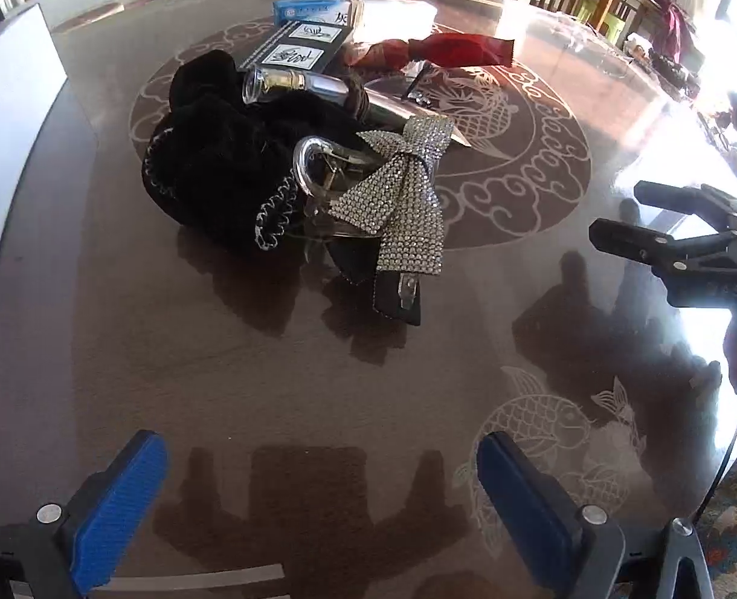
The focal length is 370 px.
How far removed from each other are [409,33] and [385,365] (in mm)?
300

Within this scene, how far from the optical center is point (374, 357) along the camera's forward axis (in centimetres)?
15.1

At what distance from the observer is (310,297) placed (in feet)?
0.525

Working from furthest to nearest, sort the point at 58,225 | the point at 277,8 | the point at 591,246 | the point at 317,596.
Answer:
the point at 277,8
the point at 591,246
the point at 58,225
the point at 317,596

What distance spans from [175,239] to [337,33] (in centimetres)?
19.6

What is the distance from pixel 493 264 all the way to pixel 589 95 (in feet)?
1.048

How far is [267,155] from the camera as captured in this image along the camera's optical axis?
136 millimetres

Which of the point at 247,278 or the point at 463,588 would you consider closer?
the point at 463,588

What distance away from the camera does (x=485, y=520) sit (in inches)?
5.01

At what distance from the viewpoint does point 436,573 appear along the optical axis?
0.116 meters

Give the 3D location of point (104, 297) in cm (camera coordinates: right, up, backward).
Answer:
(-12.6, 0.3, -14.6)

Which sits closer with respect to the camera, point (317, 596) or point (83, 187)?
point (317, 596)

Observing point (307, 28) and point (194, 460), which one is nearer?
point (194, 460)

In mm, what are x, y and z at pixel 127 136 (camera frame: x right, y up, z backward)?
(-158, 116, -196)

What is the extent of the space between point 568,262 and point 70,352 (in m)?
0.262

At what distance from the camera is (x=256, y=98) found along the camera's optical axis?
16.4cm

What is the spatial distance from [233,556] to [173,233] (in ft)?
0.497

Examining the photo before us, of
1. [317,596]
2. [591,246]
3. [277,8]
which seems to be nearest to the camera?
[317,596]

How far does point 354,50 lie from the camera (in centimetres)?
24.8

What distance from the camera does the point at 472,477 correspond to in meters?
0.133

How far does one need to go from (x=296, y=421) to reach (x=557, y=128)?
11.58 inches

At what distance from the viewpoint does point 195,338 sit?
145 millimetres

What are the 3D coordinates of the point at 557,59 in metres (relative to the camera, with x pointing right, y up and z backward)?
(0.252, 0.307, -0.358)
